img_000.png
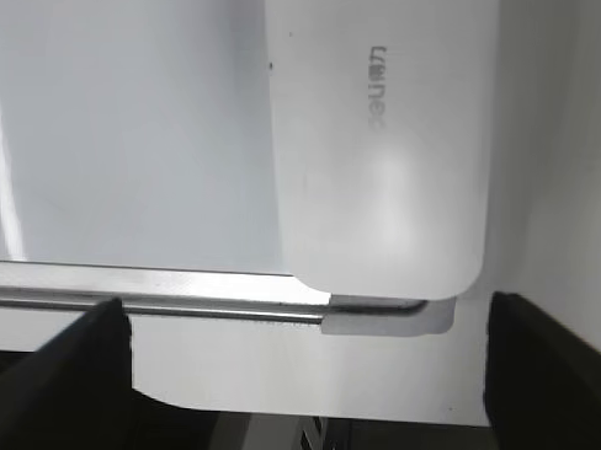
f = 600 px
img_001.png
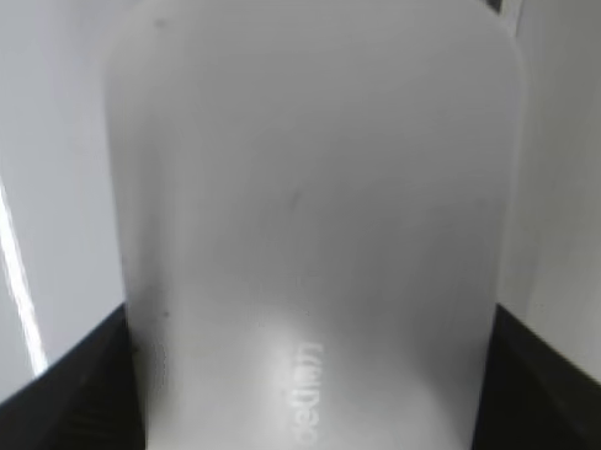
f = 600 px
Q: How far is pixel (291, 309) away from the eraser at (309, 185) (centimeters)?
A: About 2cm
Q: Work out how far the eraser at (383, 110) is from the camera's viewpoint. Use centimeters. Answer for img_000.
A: About 17cm
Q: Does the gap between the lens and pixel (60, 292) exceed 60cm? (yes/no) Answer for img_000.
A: No
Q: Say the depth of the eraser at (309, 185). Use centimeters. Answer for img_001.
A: About 10cm
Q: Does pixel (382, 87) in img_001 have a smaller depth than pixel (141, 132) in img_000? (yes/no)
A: Yes
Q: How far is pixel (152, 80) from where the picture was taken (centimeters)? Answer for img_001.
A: About 9cm
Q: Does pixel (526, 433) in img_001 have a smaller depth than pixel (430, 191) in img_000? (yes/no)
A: Yes
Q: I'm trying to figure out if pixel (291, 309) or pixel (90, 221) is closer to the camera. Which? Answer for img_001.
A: Pixel (291, 309)
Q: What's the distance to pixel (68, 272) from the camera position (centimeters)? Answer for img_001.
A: About 19cm
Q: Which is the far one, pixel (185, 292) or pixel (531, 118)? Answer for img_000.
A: Pixel (185, 292)
